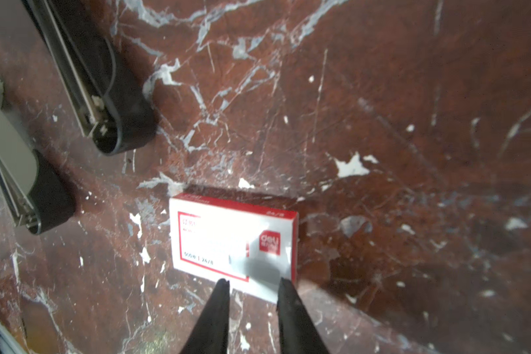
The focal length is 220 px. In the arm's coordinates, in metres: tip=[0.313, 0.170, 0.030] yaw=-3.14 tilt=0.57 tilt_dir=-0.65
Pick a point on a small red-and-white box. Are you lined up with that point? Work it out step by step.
Small red-and-white box: pixel (234, 240)
Going straight down, the gripper lands at: (257, 276)
Error right in the picture ≈ -0.012 m
Error up in the picture ≈ 0.014 m
Picture right, in the arm's axes = (cos(yaw), sin(yaw)) = (cos(-3.14), sin(-3.14)) = (-1.000, -0.002)
Picture up, in the arm's axes = (-sin(yaw), cos(yaw)) = (0.002, -1.000)
Move = error right × picture right + error up × picture up = -0.012 × (-1.000, -0.002) + 0.014 × (0.002, -1.000) = (0.012, -0.014) m
New position = tip + move = (0.313, 0.170) + (0.012, -0.014) = (0.325, 0.156) m
Length of the move = √(0.012² + (-0.014)²) = 0.018 m
Lined up (within 0.02 m)? 0.018 < 0.02, so yes
